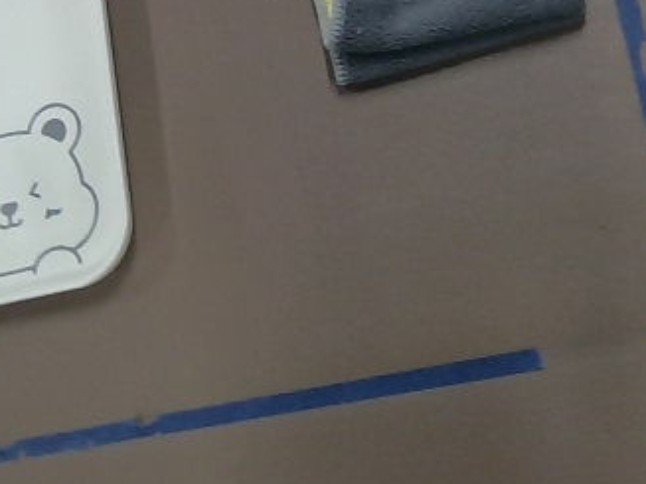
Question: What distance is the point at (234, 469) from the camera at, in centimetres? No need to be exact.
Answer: 44 centimetres

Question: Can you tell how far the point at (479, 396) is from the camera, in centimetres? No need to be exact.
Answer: 42 centimetres

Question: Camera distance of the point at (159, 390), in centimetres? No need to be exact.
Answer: 45 centimetres

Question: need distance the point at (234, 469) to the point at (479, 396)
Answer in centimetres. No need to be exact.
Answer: 12 centimetres

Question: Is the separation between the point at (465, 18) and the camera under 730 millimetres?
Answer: yes

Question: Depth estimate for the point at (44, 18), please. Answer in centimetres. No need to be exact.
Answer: 50 centimetres

